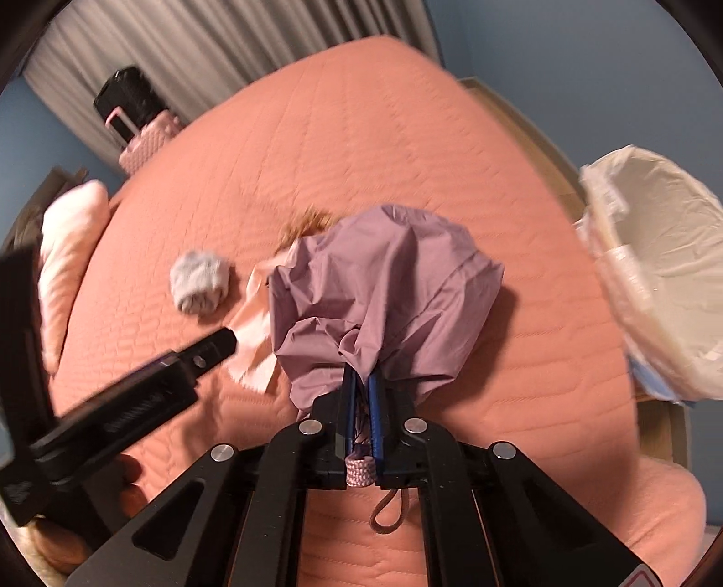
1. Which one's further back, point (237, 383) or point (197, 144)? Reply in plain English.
Point (197, 144) is the farther one.
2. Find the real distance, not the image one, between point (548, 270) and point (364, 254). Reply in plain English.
Roughly 4.8 in.
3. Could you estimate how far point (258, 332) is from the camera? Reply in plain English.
6.9 in.
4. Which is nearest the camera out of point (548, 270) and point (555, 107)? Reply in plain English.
It looks like point (548, 270) is nearer.
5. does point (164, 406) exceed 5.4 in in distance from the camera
no
